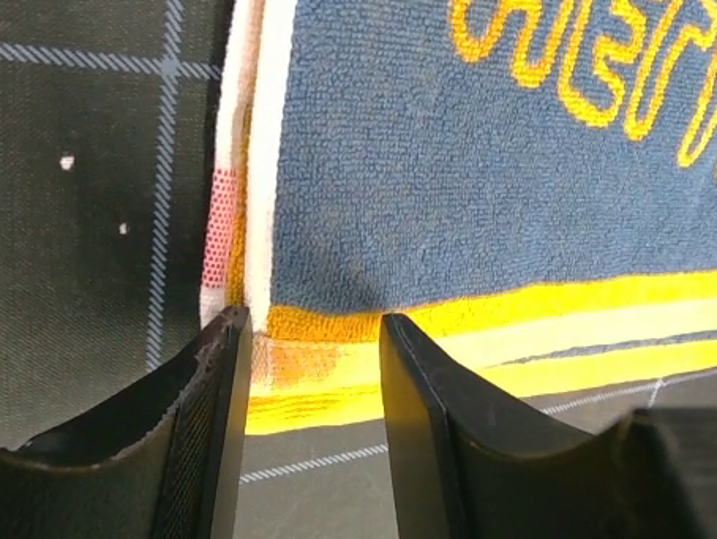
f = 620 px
the patched towel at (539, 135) distance along gripper axis ... 4.8 centimeters
lateral move to align with the patched towel ... Right: 6.0 centimeters
